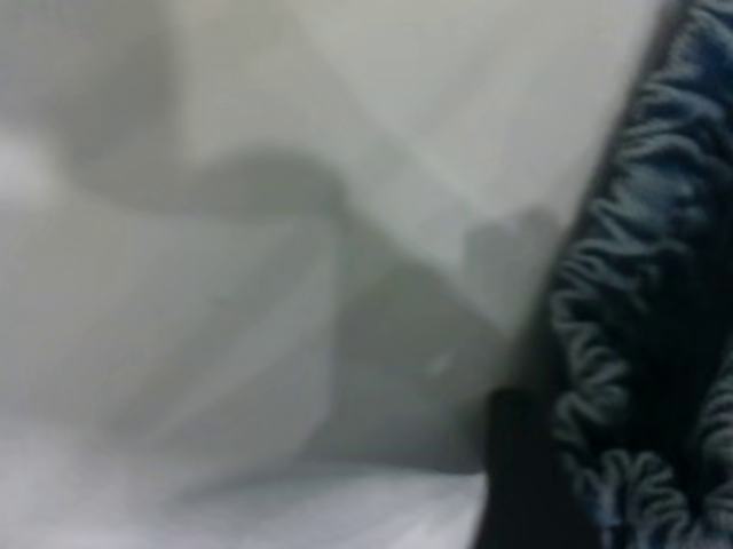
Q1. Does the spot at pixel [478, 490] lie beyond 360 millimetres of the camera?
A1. No

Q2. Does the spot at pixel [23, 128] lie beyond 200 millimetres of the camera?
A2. No

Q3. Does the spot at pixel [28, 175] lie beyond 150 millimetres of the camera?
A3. No

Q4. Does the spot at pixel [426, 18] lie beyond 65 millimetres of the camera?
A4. Yes

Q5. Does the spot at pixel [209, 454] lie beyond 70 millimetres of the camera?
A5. Yes

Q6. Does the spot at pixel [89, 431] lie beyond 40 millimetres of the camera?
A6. Yes

